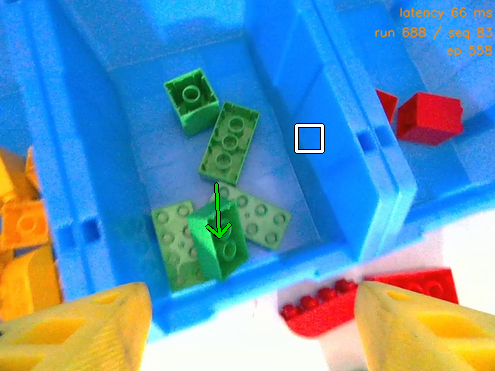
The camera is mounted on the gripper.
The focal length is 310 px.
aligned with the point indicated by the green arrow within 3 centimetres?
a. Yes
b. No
b
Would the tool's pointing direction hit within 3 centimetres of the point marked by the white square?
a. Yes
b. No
b
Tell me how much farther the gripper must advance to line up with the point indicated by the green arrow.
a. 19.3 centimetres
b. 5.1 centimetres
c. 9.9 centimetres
c
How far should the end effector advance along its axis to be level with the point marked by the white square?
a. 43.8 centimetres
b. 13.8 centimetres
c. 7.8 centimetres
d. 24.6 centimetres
b
